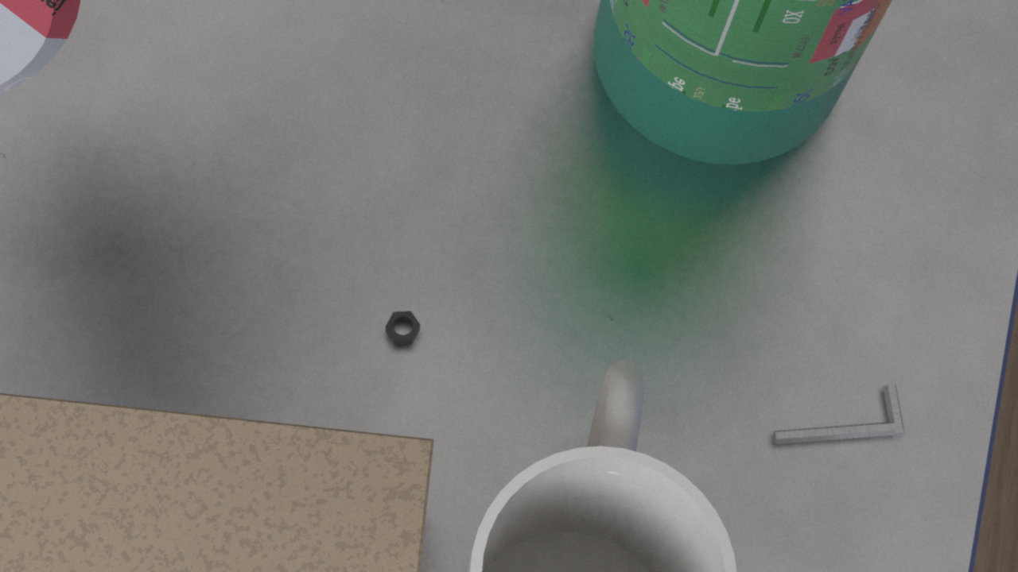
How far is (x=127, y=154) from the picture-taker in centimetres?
58.9

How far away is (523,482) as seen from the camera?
46.8 cm

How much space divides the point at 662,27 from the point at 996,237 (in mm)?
144

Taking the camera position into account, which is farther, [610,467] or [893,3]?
[893,3]

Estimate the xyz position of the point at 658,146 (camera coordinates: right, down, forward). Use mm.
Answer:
(50, -47, 605)

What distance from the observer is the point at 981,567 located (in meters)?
1.382

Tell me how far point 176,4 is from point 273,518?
21.7 centimetres

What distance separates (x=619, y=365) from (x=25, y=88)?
0.229 m

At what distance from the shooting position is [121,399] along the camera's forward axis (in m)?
0.560

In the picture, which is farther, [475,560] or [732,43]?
[732,43]

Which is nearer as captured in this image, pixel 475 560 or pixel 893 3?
pixel 475 560

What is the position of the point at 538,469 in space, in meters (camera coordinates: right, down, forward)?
(0.008, 0.048, 0.470)

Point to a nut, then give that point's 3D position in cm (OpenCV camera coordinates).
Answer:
(406,318), at (-3.3, 1.1, 57.3)

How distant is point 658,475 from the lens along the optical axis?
0.474 m

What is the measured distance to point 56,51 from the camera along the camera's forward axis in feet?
1.270

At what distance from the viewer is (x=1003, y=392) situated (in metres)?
1.435

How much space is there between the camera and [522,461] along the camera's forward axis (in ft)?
1.844

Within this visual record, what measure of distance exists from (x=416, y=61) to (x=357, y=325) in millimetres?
97

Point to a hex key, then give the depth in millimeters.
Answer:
(850, 430), 570 millimeters
